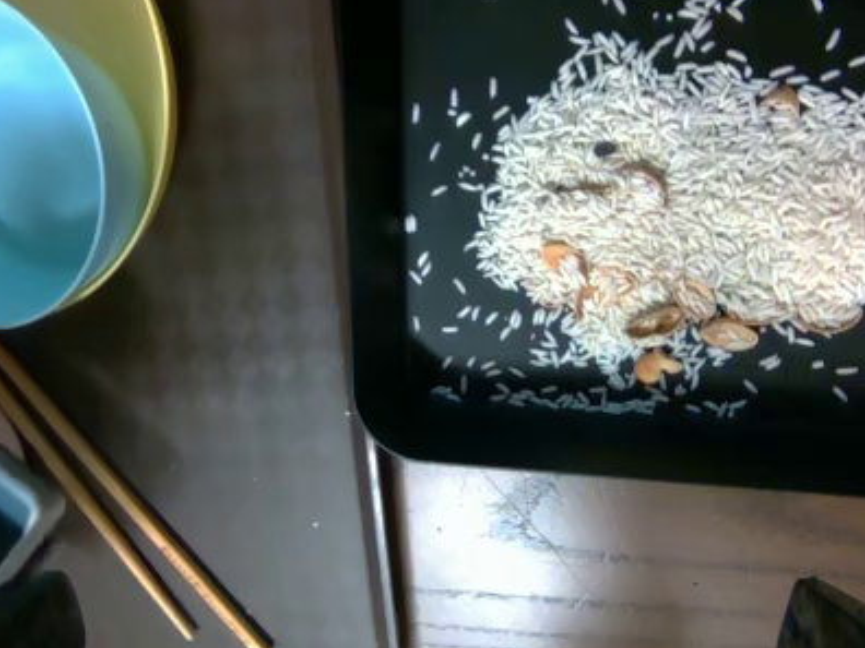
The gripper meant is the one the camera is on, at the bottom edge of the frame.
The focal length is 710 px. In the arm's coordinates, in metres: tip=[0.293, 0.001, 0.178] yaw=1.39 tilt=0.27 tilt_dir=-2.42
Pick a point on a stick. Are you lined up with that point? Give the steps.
Stick: at (110, 531)
Where the gripper would land: (528, 345)
Error right in the image ≈ -0.197 m
Error up in the image ≈ -0.102 m
Image right, in the arm's axes = (cos(yaw), sin(yaw)) = (cos(1.39), sin(1.39)) = (0.180, 0.984)
Image up, in the arm's axes = (-sin(yaw), cos(yaw)) = (-0.984, 0.180)
Move = error right × image right + error up × image up = -0.197 × (0.180, 0.984) + (-0.102) × (-0.984, 0.180) = (0.065, -0.212) m
Target = tip + move = (0.293, 0.001) + (0.065, -0.212) = (0.358, -0.211) m
Distance to move = √(0.065² + (-0.212)²) = 0.222 m
Lined up (within 0.02 m)? 0.222 ≥ 0.02, so no
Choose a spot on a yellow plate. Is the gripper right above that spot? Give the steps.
Yellow plate: at (105, 20)
Where the gripper would land: (528, 345)
Error right in the image ≈ -0.159 m
Error up in the image ≈ 0.119 m
Image right, in the arm's axes = (cos(yaw), sin(yaw)) = (cos(1.39), sin(1.39)) = (0.180, 0.984)
Image up, in the arm's axes = (-sin(yaw), cos(yaw)) = (-0.984, 0.180)
Move = error right × image right + error up × image up = -0.159 × (0.180, 0.984) + 0.119 × (-0.984, 0.180) = (-0.146, -0.135) m
Target = tip + move = (0.293, 0.001) + (-0.146, -0.135) = (0.147, -0.134) m
Distance to move = √((-0.146)² + (-0.135)²) = 0.199 m
Lined up (within 0.02 m)? 0.199 ≥ 0.02, so no
